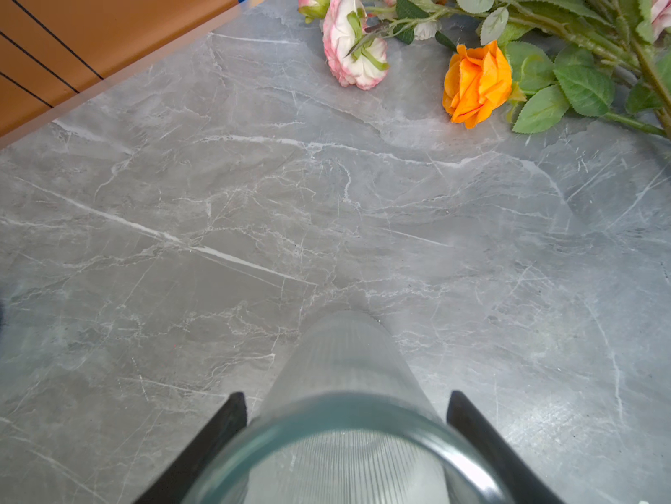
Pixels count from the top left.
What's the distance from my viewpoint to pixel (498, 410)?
8.9 inches
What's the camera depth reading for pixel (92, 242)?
12.1 inches
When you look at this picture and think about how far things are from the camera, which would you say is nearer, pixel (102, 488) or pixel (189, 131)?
pixel (102, 488)
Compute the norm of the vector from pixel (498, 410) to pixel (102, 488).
13.5 inches
